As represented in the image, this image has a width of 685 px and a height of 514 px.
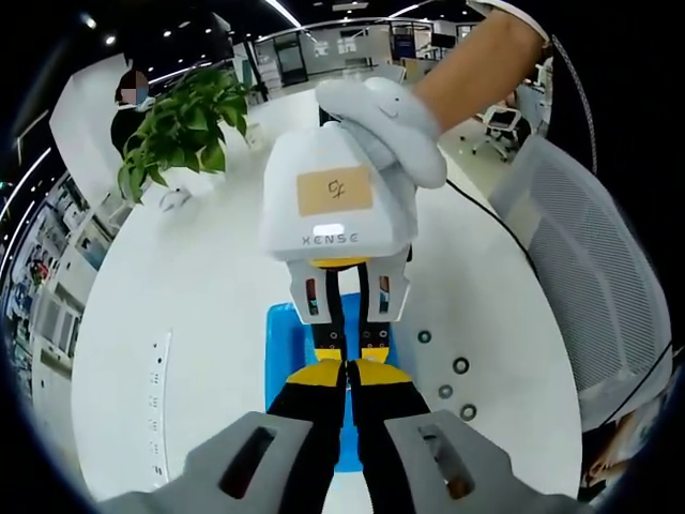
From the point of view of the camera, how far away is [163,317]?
292mm

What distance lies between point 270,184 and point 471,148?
7.972 feet

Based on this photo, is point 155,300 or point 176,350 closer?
point 176,350

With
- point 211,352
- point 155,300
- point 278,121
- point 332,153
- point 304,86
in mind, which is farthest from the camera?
point 304,86

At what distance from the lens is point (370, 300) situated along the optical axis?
15.1cm

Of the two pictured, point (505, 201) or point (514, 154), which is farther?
point (514, 154)

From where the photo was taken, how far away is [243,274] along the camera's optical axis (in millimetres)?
324

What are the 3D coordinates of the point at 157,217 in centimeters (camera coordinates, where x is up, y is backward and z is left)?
(12.5, -51.3, 58.8)

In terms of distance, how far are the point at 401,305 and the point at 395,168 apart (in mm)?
95

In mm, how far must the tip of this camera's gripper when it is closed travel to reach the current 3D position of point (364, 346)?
44

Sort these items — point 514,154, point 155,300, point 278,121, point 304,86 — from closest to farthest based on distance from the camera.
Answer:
point 155,300, point 278,121, point 514,154, point 304,86

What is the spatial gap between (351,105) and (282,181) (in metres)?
0.04

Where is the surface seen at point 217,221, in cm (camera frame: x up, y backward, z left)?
(7.9, -42.3, 27.6)

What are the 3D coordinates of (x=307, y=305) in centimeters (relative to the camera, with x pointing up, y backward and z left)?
(-3.4, -15.7, 2.8)

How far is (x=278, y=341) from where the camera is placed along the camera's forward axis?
21.6cm

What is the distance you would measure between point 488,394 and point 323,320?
0.649 ft

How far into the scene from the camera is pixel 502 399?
166 millimetres

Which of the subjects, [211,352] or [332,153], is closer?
[332,153]

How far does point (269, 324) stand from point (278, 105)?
4.366 feet

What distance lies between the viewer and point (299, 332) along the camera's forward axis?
0.25 meters

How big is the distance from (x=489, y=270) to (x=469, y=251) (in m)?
0.04

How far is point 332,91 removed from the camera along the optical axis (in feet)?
0.22

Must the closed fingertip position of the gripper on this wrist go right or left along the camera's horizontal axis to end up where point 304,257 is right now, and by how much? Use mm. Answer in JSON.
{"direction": "left", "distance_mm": 19}

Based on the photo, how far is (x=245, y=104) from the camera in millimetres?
403

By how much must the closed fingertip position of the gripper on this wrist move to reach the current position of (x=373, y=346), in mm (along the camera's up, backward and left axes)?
(-7, -42, -16)

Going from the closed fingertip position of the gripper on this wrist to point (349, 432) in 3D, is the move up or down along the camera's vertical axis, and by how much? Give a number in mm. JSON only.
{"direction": "down", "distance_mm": 115}

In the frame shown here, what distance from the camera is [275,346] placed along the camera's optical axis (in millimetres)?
206
